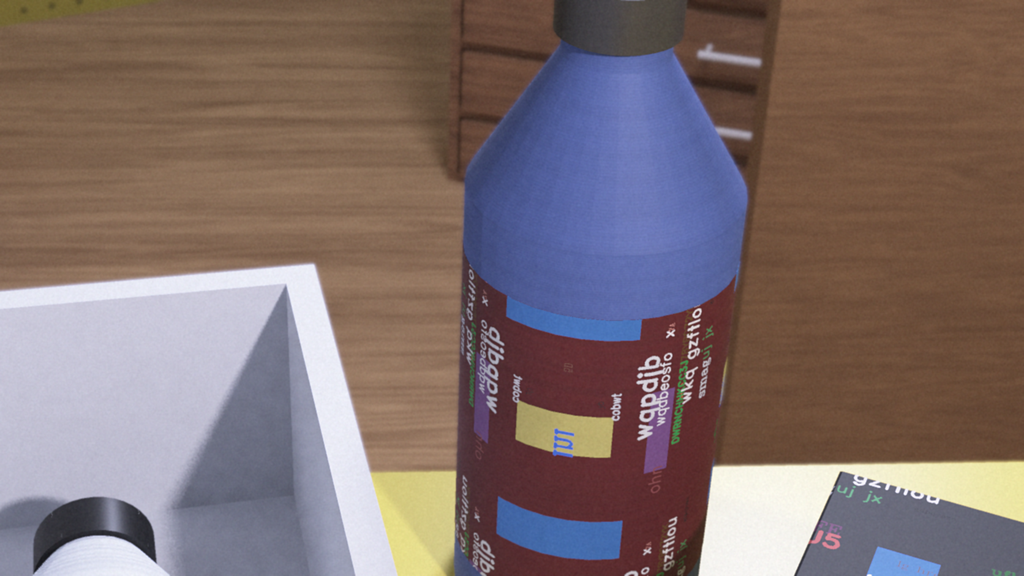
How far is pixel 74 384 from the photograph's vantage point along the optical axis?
1.472 feet

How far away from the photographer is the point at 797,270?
1707 mm

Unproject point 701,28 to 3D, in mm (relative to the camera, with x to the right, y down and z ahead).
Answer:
(250, -342, 2218)

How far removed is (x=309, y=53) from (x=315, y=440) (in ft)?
8.08

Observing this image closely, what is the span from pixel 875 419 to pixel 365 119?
1089 millimetres

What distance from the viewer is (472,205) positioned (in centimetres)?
39.4

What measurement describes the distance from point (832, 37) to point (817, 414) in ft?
1.44

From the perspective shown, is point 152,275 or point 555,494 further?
point 152,275

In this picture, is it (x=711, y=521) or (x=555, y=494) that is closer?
(x=555, y=494)

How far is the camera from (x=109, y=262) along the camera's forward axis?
7.301 feet

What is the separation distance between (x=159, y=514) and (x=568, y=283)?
160mm

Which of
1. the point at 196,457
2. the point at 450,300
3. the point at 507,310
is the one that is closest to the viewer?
the point at 507,310

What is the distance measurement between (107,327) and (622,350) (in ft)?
0.47

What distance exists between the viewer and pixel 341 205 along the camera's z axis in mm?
2379

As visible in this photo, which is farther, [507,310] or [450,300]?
[450,300]

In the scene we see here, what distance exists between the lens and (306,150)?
2.52 meters

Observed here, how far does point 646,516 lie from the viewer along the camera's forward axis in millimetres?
419

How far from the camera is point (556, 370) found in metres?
0.39

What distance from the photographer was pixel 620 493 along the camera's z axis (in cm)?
41.2

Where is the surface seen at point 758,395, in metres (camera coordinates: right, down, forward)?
(0.261, 0.114, 1.786)

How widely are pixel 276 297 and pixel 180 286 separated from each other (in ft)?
0.08

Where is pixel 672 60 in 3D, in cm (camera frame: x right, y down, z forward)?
(3.7, -5.2, 38.4)

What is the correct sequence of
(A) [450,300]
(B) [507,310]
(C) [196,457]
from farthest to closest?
(A) [450,300] → (C) [196,457] → (B) [507,310]
